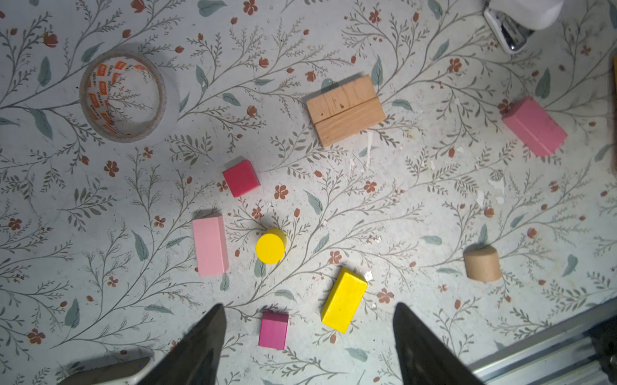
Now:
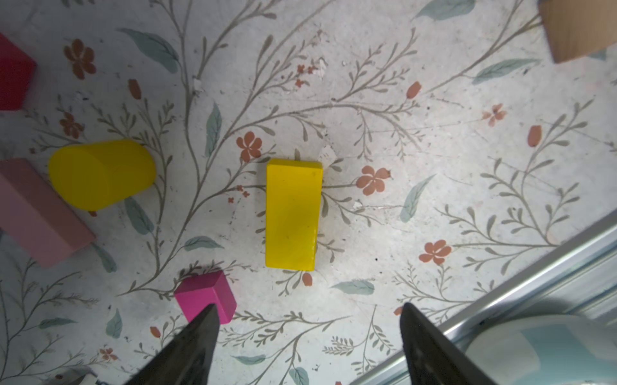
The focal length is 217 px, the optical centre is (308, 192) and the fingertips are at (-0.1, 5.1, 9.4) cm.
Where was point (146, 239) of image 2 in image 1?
[256, 279]
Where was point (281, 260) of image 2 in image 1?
[330, 321]
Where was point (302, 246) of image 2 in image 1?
[344, 317]
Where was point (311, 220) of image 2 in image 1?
[354, 306]
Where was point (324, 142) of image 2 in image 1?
[369, 269]
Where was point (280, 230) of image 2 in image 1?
[337, 305]
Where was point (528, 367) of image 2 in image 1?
out of view
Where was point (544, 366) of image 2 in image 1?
out of view
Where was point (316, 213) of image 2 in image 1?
[357, 303]
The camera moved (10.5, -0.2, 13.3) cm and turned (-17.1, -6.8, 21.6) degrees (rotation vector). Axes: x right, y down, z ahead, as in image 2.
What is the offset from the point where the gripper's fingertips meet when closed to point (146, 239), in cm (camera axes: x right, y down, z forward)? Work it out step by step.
In image 1: (256, 279)
Lens distortion: small
Without the rotation = (256, 279) rotated by (17.1, 6.8, -21.6) degrees = (306, 218)
Parallax in x = 306 - 146 = 160 px
Pixels from centre = 306 - 308 = -2 px
Depth = (focal length × move right - pixels from centre × move ahead) / parallax = (217 × 10.5 - (-2) × 13.3) / 160 = (2278.5 - (-26.6)) / 160 = 2305.1 / 160 = 14.4 cm
Right of the camera ≈ -10.8 cm
Down from the camera ≈ 2.9 cm
From the fingertips = (right, down, depth) - fingertips = (-10.8, 2.9, 14.4) - (-0.1, 5.1, 9.4) = (-10.7, -2.2, 5.0) cm
Between the fingers? no
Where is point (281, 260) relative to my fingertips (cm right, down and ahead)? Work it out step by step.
In image 1: (330, 321)
Lens distortion: small
Without the rotation = (330, 321) rotated by (17.1, 6.8, -21.6) degrees = (383, 229)
Parallax in x = 383 - 281 = 102 px
Pixels from centre = 383 - 308 = 75 px
Depth = (focal length × move right - pixels from centre × move ahead) / parallax = (217 × 10.5 - 75 × 13.3) / 102 = (2278.5 - 997.5) / 102 = 1281 / 102 = 12.6 cm
Right of the camera ≈ -1.6 cm
Down from the camera ≈ 3.6 cm
From the fingertips = (right, down, depth) - fingertips = (-1.6, 3.6, 12.6) - (-0.1, 5.1, 9.4) = (-1.5, -1.5, 3.2) cm
Between the fingers? no
